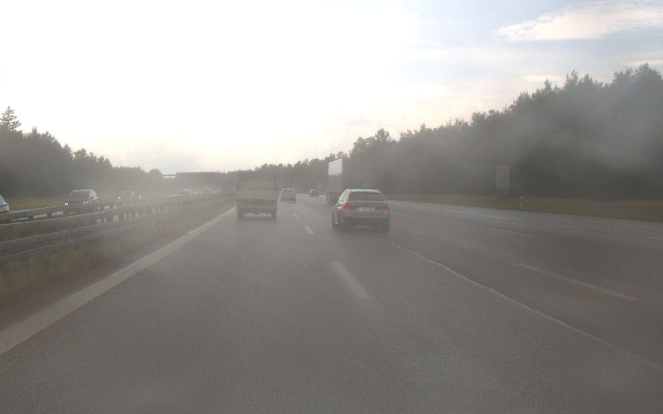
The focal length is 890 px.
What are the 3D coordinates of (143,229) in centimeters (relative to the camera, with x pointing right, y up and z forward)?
(-564, -64, 2659)

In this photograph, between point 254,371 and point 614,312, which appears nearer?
point 254,371

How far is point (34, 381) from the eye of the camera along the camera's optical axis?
6.81 m

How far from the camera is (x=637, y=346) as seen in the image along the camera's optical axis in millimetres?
8845

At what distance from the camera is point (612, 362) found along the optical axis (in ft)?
26.4

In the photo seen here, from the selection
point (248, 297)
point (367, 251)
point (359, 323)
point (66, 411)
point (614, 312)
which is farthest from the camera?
point (367, 251)

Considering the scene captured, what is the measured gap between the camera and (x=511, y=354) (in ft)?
27.7

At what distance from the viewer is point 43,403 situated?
6142mm

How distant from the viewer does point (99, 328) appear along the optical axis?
9361 millimetres

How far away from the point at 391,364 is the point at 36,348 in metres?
3.26

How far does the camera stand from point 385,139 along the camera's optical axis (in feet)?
247

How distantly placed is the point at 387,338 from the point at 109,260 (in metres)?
10.3

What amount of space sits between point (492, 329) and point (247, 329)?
2678mm

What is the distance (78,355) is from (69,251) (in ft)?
28.9

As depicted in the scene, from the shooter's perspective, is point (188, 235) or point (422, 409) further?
point (188, 235)

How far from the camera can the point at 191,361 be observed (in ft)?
26.0

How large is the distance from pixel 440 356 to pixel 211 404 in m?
2.51

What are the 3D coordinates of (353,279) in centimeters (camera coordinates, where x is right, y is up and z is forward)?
(36, -116, 1500)

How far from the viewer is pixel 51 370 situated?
23.7ft

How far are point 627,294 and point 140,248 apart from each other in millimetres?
12199

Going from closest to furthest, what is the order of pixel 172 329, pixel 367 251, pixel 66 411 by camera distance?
pixel 66 411 < pixel 172 329 < pixel 367 251

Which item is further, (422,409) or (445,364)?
(445,364)

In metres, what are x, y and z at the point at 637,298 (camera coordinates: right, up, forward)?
(4.32, -1.23, 12.88)
